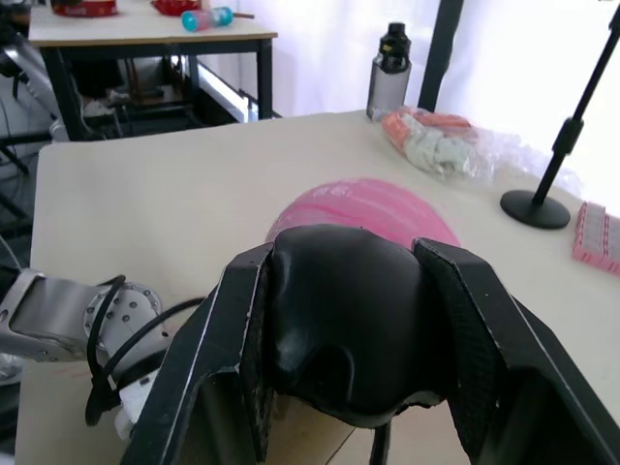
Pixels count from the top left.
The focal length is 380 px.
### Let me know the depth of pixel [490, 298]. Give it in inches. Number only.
2.6

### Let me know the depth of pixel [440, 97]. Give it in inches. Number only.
40.2

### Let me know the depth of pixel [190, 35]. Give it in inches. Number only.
52.1

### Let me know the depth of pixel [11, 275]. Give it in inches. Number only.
10.9

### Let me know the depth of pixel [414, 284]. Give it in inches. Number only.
3.0

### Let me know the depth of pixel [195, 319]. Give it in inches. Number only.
2.6

